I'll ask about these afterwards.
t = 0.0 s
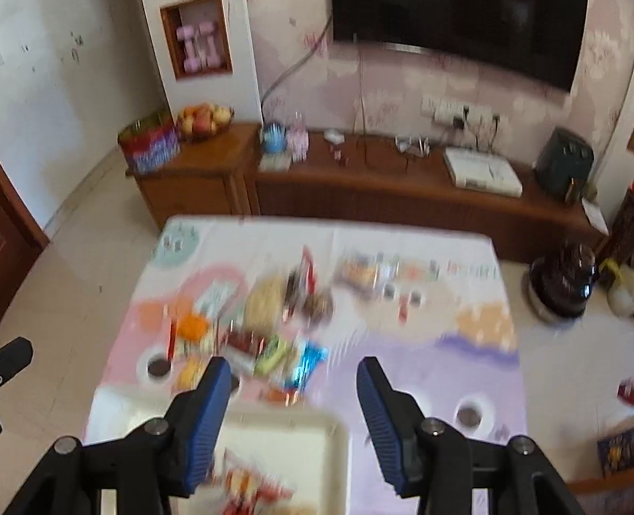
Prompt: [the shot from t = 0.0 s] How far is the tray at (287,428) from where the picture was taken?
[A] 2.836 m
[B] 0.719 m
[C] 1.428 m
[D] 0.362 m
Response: D

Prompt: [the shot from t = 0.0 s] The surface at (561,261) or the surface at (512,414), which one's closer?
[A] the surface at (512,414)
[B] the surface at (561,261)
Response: A

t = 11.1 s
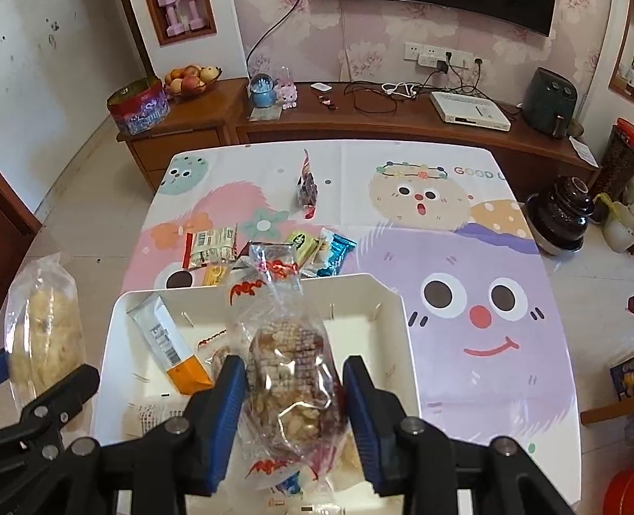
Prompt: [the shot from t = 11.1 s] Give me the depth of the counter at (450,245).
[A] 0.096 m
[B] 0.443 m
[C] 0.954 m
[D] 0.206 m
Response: B

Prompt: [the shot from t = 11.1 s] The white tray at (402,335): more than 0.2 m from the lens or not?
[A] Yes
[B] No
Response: A

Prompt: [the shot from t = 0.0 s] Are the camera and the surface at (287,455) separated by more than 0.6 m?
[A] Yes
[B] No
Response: B

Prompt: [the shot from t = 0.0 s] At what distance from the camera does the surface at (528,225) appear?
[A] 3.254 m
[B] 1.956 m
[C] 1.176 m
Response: C

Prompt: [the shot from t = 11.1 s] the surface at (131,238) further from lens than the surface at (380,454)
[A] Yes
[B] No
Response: A

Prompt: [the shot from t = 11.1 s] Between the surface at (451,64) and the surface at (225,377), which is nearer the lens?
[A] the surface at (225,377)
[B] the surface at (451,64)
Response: A

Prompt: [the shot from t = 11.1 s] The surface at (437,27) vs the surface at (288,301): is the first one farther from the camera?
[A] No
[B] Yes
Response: B

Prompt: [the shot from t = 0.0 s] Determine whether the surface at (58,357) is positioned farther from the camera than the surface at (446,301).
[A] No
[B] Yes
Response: B

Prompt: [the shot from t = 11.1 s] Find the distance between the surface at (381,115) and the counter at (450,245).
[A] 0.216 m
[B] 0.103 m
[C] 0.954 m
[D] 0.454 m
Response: C

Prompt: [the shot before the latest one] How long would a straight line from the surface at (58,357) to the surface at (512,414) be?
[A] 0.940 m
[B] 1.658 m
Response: B

